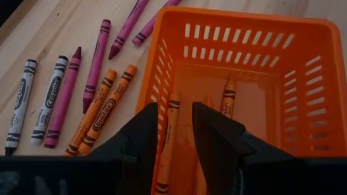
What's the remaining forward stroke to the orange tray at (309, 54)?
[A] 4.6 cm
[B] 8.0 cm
[A]

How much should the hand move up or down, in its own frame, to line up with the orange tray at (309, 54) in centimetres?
up by 2.0 cm

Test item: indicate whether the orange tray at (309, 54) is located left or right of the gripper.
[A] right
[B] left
[A]

